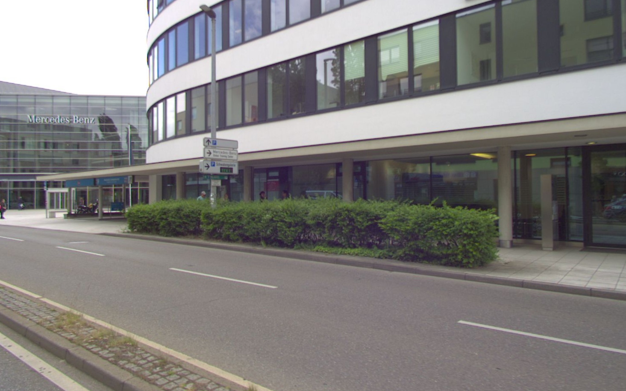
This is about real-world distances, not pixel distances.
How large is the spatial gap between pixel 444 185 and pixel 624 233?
2762 centimetres

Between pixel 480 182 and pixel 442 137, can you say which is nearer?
pixel 442 137

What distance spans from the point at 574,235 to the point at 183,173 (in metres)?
15.2

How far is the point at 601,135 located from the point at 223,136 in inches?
568

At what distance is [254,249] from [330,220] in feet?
11.2

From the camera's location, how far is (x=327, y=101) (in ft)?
56.7

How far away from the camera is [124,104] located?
60.8 m

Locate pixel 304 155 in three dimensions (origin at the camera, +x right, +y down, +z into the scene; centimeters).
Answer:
(-32, -133, 1454)

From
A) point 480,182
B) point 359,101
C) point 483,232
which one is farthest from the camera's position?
point 480,182

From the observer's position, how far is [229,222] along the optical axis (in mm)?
13523

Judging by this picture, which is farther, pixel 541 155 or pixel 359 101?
pixel 359 101

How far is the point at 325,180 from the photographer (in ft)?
166

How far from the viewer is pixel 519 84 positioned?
12178mm

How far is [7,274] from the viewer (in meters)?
8.89

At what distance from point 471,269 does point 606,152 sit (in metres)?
6.39

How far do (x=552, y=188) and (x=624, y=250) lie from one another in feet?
8.55

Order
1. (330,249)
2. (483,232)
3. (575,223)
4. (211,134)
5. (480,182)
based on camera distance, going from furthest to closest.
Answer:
(480,182) → (211,134) → (575,223) → (330,249) → (483,232)

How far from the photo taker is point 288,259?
37.7 ft

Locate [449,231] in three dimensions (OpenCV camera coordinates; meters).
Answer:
(2.85, 0.73, 9.19)

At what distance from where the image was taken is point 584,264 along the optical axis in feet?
35.1

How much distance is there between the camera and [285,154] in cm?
1503

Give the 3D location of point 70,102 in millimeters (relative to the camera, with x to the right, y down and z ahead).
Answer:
(-35471, -13193, 59691)

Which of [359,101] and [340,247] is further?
[359,101]
